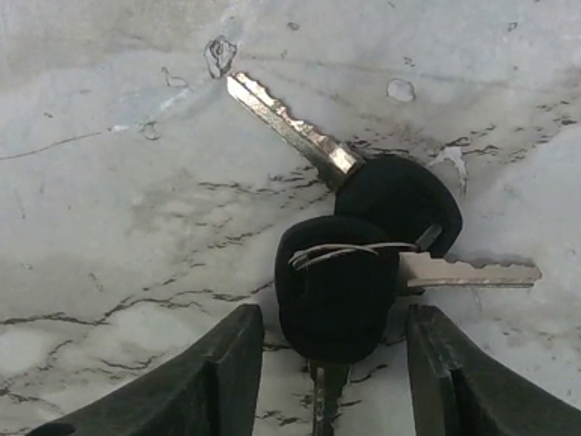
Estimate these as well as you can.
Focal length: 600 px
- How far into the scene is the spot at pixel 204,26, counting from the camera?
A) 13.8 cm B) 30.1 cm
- A
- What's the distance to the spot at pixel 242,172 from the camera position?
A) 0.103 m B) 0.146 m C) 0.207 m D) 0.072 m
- B
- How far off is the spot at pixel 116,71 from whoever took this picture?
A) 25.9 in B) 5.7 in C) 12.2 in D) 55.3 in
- B
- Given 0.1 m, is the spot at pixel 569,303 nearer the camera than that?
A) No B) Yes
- A
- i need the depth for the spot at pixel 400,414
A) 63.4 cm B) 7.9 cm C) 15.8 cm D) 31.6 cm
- C
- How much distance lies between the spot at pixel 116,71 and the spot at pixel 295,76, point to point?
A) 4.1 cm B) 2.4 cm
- A
